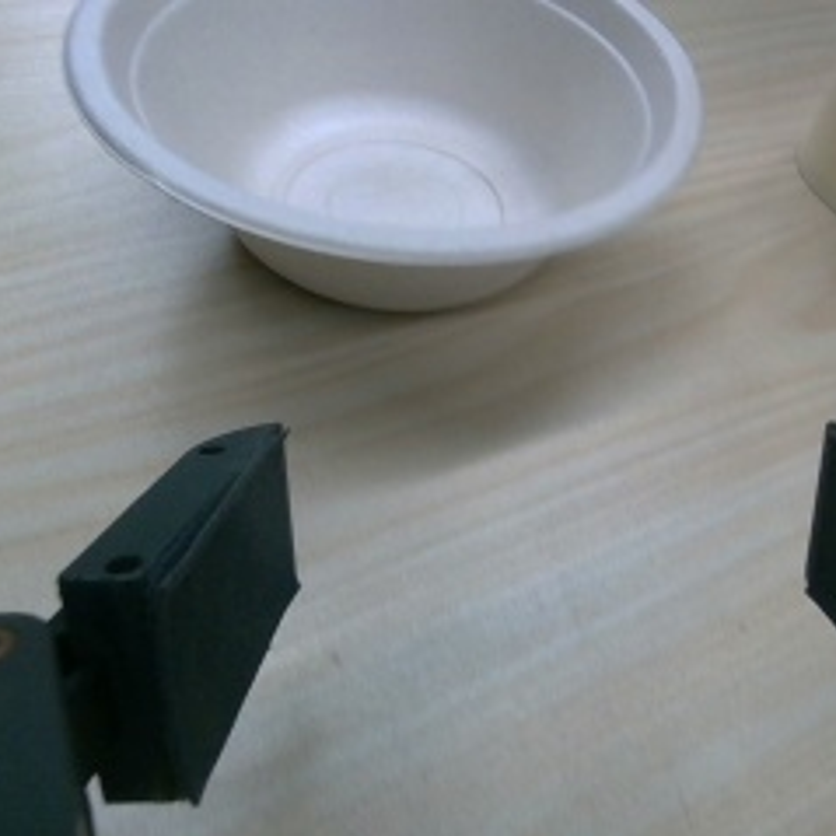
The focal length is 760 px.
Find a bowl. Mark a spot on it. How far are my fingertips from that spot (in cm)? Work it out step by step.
Where the fingertips would meet: at (561, 470), depth: about 11.4 cm
Bowl: at (421, 141), depth: about 21.9 cm
Ahead = object depth - fingertip depth = 21.9 - 11.4 = 10.5 cm
Right of the fingertips: about -3.1 cm
Down from the fingertips: about -8.8 cm
Straight-line distance = sqrt(ahead^2 + right^2 + down^2) = sqrt(10.5^2 + (-3.1)^2 + (-8.8)^2) = 14.0 cm
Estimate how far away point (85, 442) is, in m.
0.148
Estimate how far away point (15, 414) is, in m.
0.150
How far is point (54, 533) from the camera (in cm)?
13.7
